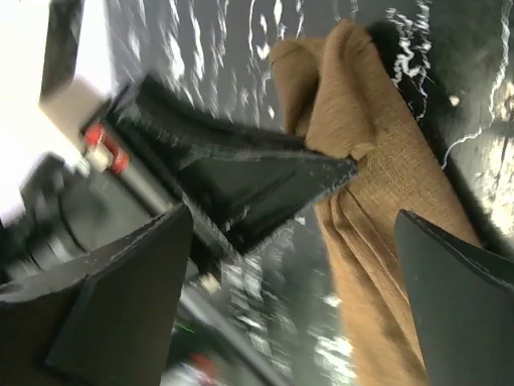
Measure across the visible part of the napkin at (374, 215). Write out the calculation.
True size ≈ 7.9 cm
Edge pixels: (321, 231), (454, 192)
Size in pixels = √((454 − 321)² + (231 − 192)²) = 139 px
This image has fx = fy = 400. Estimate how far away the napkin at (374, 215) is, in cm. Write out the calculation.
Depth = focal length × true size / size in pixels = 400 × 7.9 / 139 = 22.7 cm
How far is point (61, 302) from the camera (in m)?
0.07
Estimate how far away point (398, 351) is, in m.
0.23
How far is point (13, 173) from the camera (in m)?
0.61
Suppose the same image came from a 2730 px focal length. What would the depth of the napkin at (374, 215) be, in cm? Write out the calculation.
Depth = focal length × true size / size in pixels = 2730 × 7.9 / 139 = 155.2 cm
